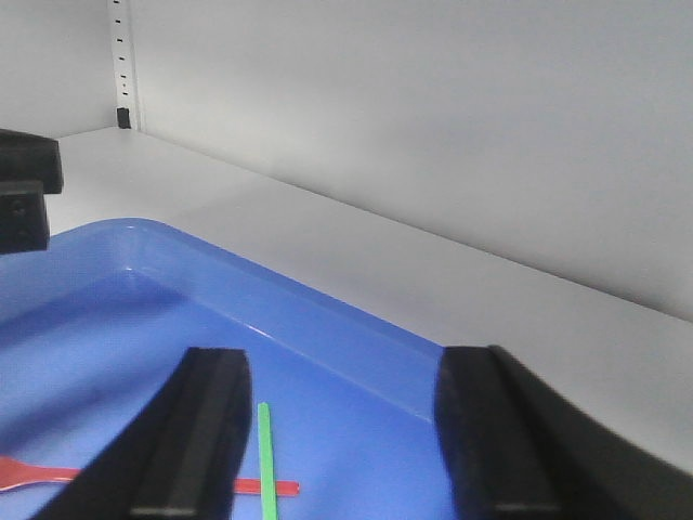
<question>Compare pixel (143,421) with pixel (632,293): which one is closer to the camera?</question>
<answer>Pixel (143,421).</answer>
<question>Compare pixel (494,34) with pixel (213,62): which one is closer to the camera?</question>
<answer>Pixel (494,34).</answer>
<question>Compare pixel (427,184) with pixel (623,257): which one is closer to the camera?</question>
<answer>Pixel (623,257).</answer>
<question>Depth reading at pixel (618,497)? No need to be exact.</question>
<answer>6cm.</answer>
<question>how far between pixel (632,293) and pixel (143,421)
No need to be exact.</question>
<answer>39cm.</answer>
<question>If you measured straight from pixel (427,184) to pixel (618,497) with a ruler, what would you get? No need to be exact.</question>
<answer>40cm.</answer>
